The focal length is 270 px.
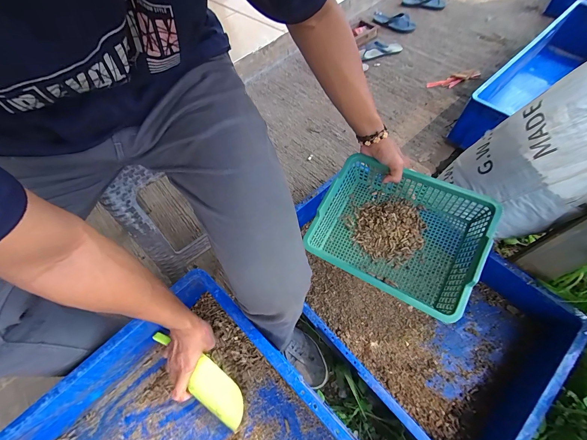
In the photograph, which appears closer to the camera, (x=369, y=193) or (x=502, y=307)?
(x=369, y=193)

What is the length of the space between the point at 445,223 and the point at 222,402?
0.537m

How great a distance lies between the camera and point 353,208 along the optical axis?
23.51 inches

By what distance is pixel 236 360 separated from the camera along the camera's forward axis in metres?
0.525

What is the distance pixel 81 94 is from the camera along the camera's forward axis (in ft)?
0.808

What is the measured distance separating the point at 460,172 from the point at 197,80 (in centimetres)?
68.5

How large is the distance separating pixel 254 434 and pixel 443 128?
1.213 meters

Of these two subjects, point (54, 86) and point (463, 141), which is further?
point (463, 141)

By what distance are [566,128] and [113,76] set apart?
0.700m

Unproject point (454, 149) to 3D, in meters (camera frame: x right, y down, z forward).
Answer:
(0.617, -0.270, 1.025)

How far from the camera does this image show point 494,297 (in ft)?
2.443

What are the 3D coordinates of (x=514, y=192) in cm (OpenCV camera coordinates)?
(48.9, -6.0, 59.3)

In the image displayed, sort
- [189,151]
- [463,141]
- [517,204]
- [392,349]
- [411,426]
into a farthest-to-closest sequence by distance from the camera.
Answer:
[463,141] → [392,349] → [517,204] → [411,426] → [189,151]

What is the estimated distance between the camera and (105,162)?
0.364 m

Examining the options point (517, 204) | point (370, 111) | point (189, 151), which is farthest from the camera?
point (517, 204)

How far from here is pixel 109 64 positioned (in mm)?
236

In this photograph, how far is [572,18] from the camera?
1.261 metres

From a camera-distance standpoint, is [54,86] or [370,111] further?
[370,111]

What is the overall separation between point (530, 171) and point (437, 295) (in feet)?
1.059

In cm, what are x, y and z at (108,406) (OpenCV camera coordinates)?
(-35.8, 36.3, 51.9)

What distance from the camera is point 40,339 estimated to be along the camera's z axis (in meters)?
0.433

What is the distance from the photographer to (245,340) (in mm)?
540

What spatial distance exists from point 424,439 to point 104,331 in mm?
657
